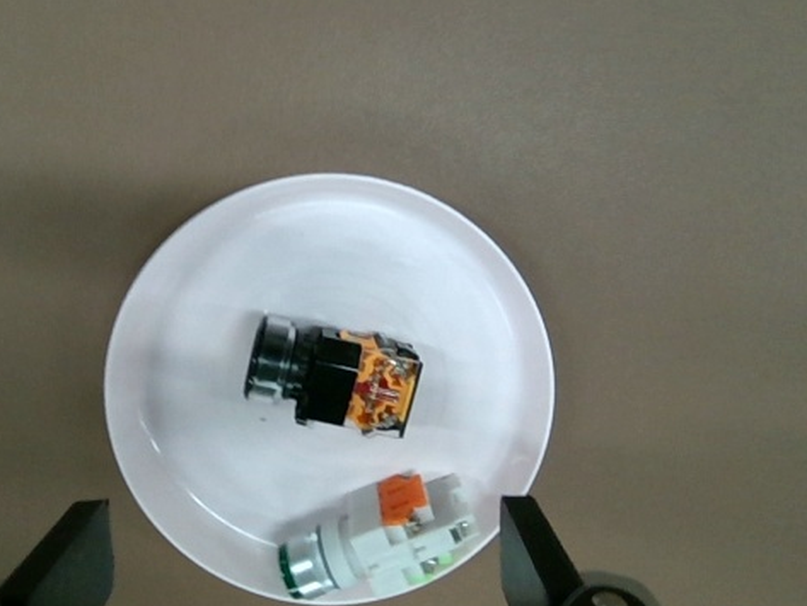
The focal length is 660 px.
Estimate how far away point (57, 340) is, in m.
0.285
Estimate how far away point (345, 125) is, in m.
0.275
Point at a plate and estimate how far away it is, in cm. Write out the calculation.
Position in the image: (362, 253)
Endpoints: (107, 422), (547, 340)
Apparent span = sqrt((547 - 107)^2 + (422 - 340)^2) = 448 px
Real span: about 18.7 cm
Distance from the camera = focal length * real span / apparent span = 660 * 18.7 / 448 = 27.5 cm
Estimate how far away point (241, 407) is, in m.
0.289
